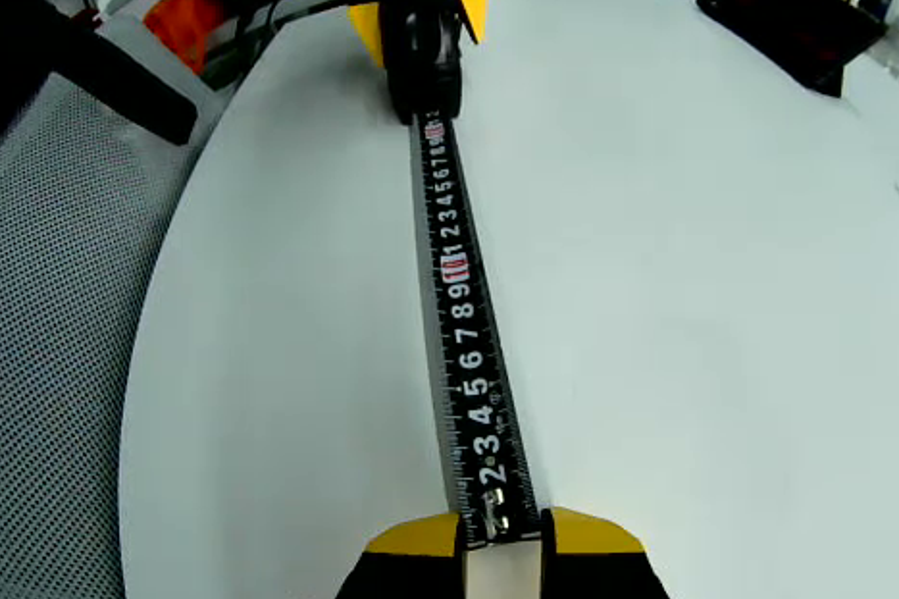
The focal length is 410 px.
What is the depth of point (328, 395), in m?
0.15
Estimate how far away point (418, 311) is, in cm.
16.5
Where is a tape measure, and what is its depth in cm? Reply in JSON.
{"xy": [489, 486], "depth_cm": 11.7}
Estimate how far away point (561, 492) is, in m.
0.13
